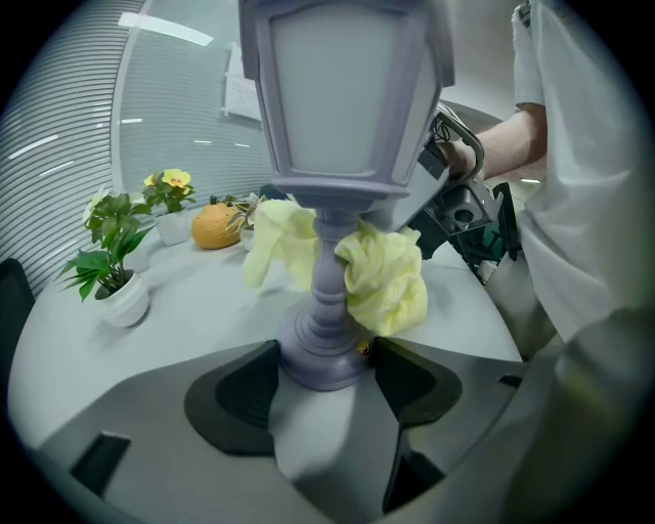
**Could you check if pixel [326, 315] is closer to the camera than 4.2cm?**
no

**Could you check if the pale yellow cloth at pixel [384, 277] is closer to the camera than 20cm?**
yes

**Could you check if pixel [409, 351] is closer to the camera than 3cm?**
no

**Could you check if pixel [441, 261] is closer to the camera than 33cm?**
yes

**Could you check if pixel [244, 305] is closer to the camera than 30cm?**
yes

